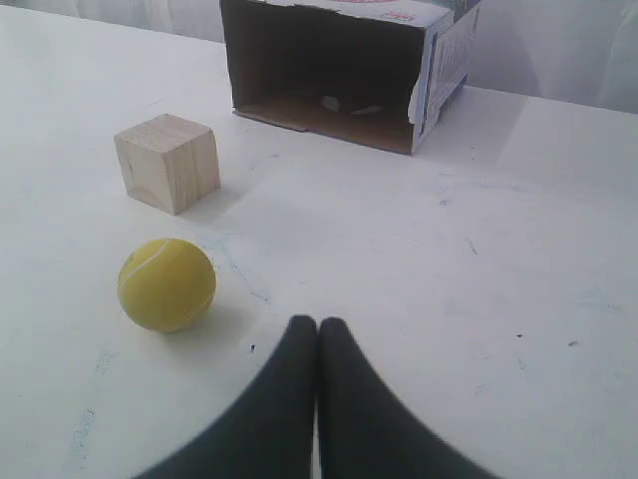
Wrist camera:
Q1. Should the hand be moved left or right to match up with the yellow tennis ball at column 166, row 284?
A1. Left

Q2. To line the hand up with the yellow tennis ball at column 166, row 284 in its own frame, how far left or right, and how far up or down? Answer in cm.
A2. Left: 9.0 cm, down: 7.2 cm

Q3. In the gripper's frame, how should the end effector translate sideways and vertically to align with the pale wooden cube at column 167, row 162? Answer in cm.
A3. Left: 12.3 cm, down: 2.8 cm

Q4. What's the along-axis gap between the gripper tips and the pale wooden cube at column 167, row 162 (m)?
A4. 0.306 m

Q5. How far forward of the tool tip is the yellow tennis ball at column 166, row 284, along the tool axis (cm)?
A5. 16.9 cm

